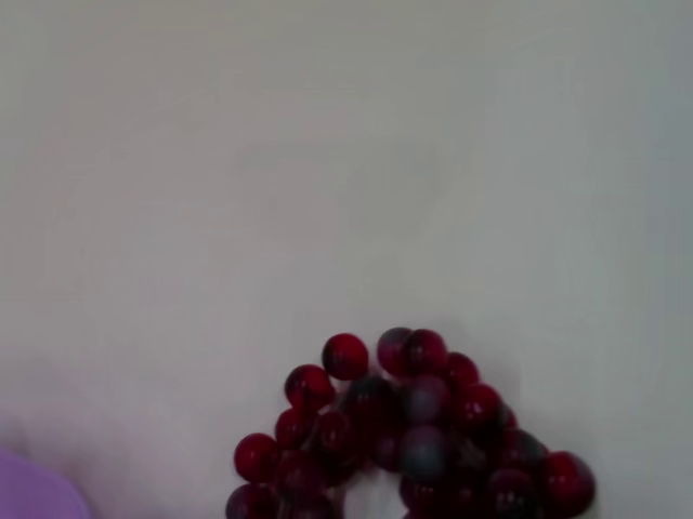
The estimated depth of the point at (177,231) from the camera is 14.3 in.
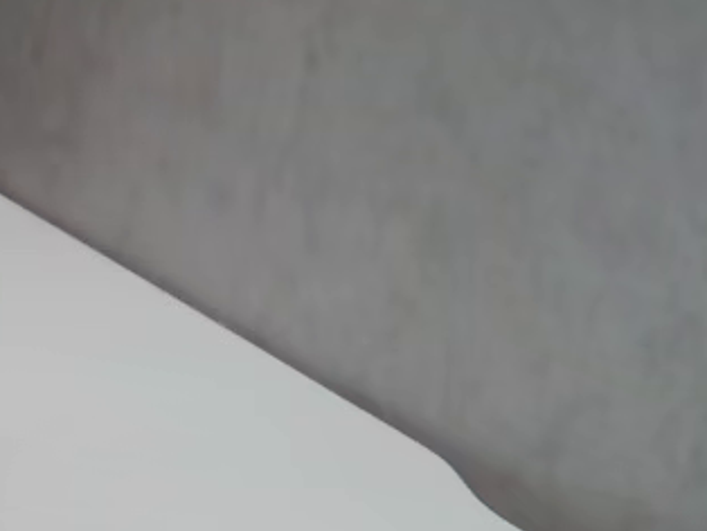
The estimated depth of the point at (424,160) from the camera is 25.7 in.
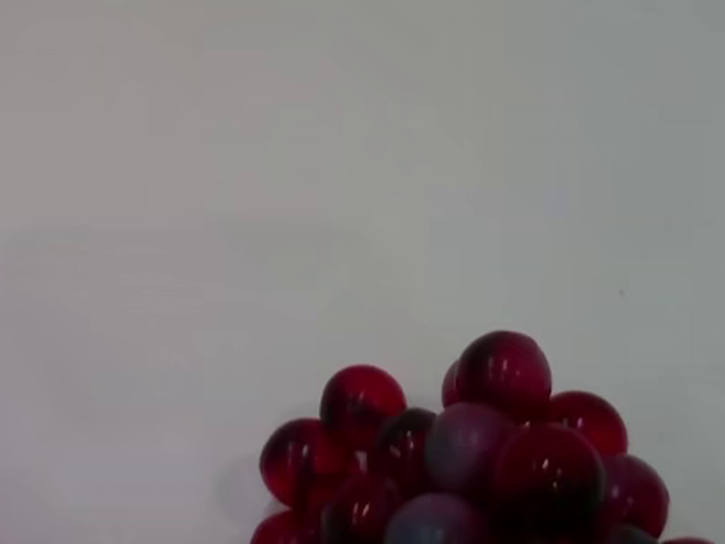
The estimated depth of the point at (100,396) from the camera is 10.4 in.
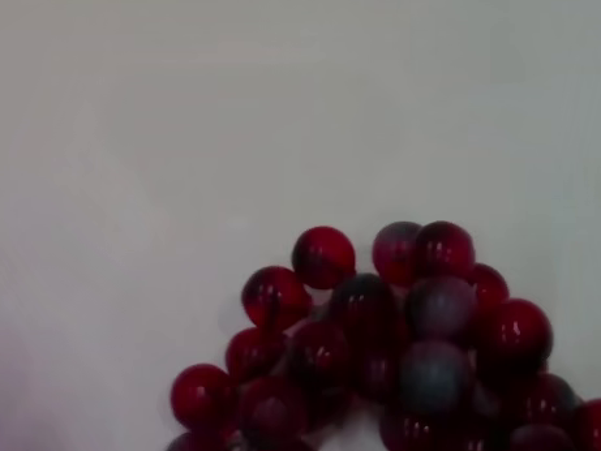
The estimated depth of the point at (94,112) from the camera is 12.5 in.
